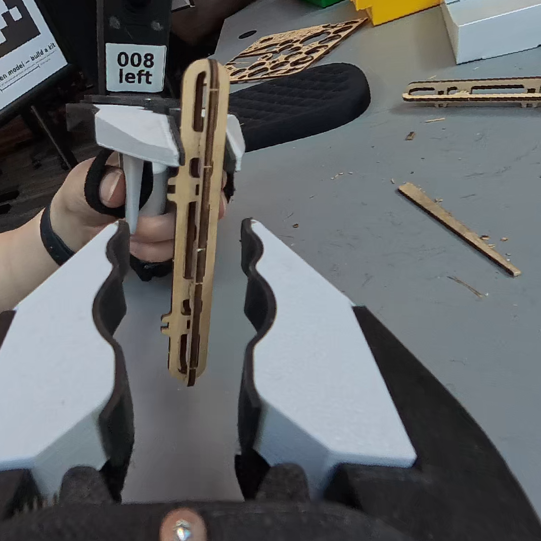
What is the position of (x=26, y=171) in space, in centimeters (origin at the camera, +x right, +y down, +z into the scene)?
(-181.6, -73.7, 262.3)

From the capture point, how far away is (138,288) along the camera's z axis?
281mm

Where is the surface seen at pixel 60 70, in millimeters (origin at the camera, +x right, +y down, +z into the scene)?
(-438, -416, 737)

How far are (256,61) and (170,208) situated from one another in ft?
1.431

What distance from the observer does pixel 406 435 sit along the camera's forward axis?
0.073 m

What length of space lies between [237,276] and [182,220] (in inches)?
4.78

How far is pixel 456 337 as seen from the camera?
203 mm

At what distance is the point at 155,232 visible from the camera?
232 mm

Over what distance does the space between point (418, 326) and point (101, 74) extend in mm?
242

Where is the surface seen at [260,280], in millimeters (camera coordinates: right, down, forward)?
(-4, 2, 104)

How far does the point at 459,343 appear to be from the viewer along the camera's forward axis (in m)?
0.201

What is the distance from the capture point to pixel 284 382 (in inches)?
3.06

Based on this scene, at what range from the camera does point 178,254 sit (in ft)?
0.494

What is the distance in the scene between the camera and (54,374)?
0.070 m

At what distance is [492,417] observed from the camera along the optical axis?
17.6 cm
